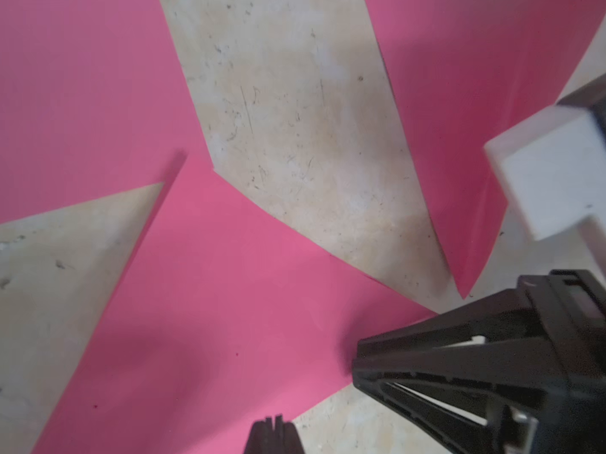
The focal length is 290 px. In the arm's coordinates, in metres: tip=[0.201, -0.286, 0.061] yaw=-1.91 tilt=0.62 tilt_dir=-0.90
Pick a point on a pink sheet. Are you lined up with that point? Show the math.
Pink sheet: at (455, 92)
Where the gripper would land, going straight down: (227, 377)
Offset right in the image ≈ 0.153 m
Offset up in the image ≈ 0.162 m
Image right, in the arm's axes = (cos(yaw), sin(yaw)) = (cos(-1.91), sin(-1.91)) = (-0.333, -0.943)
Image up, in the arm's axes = (-sin(yaw), cos(yaw)) = (0.943, -0.333)
Move = offset right * image right + offset up * image up = 0.153 * (-0.333, -0.943) + 0.162 * (0.943, -0.333) = (0.102, -0.198) m
New position = tip + move = (0.201, -0.286) + (0.102, -0.198) = (0.303, -0.484) m
Distance to move = sqrt(0.102^2 + (-0.198)^2) = 0.223 m
Lined up (within 0.02 m)? 0.223 >= 0.02, so no
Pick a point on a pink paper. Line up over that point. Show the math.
Pink paper: at (236, 319)
Where the gripper would land, going straight down: (227, 377)
Offset right in the image ≈ 0.003 m
Offset up in the image ≈ 0.027 m
Image right, in the arm's axes = (cos(yaw), sin(yaw)) = (cos(-1.91), sin(-1.91)) = (-0.333, -0.943)
Image up, in the arm's axes = (-sin(yaw), cos(yaw)) = (0.943, -0.333)
Move = offset right * image right + offset up * image up = 0.003 * (-0.333, -0.943) + 0.027 * (0.943, -0.333) = (0.024, -0.012) m
New position = tip + move = (0.201, -0.286) + (0.024, -0.012) = (0.225, -0.298) m
Distance to move = sqrt(0.024^2 + (-0.012)^2) = 0.027 m
Lined up before moving (within 0.02 m)? 0.027 >= 0.02, so no
